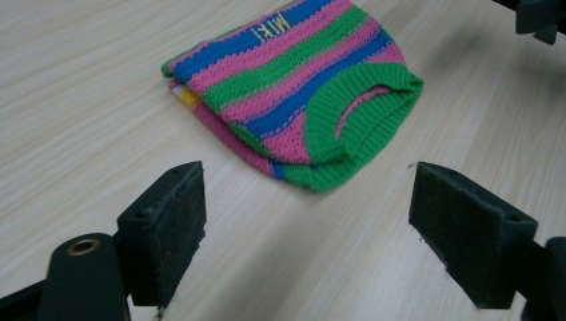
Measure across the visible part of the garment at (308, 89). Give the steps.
Physical span ~ 13.0 cm
Endpoints: (244, 25), (374, 156)
Span in pixels = sqrt((374 - 244)**2 + (156 - 25)**2) = 185 px
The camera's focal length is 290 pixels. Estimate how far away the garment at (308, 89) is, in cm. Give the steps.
Depth = focal length * physical span / span in pixels = 290 * 13.0 / 185 = 20.4 cm
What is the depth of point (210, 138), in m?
0.185
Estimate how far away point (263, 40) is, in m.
0.207
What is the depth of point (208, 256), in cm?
14.8
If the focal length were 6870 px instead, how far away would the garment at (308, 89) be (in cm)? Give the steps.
Depth = focal length * physical span / span in pixels = 6870 * 13.0 / 185 = 482.8 cm
